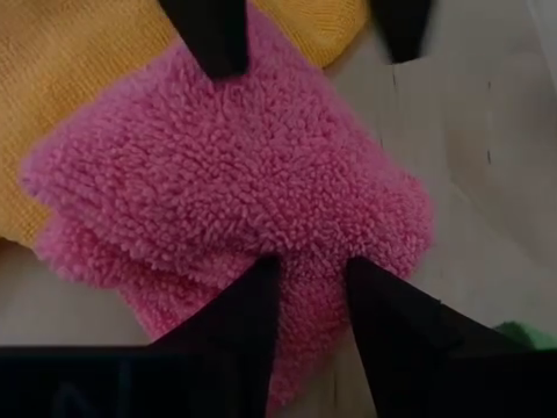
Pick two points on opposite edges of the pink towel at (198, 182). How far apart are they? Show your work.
True size ≈ 9.2 cm
Opposite edges: (106, 90), (345, 329)
Size in the image = √((345 − 106)² + (329 − 90)²) = 338 px
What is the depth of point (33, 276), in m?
0.132
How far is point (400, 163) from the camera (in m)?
0.144
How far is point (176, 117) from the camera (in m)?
0.094
